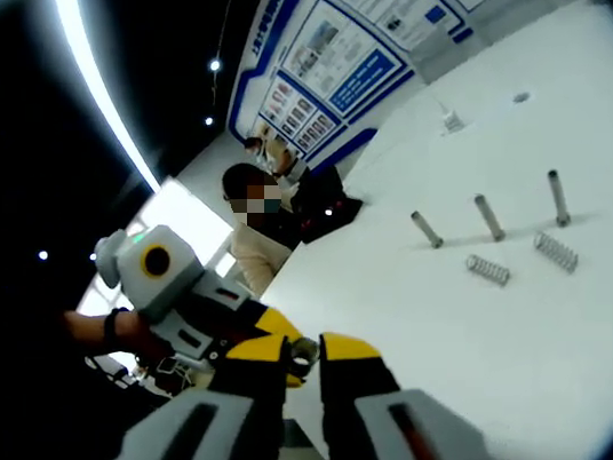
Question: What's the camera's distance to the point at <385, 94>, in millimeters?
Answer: 2081 mm

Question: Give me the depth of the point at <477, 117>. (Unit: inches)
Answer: 14.0 in

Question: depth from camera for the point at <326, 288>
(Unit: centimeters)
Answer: 43.6 cm

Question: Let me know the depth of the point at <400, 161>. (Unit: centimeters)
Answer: 55.3 cm

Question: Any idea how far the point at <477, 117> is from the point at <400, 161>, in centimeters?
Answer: 23.3 cm

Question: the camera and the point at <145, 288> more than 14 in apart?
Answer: no

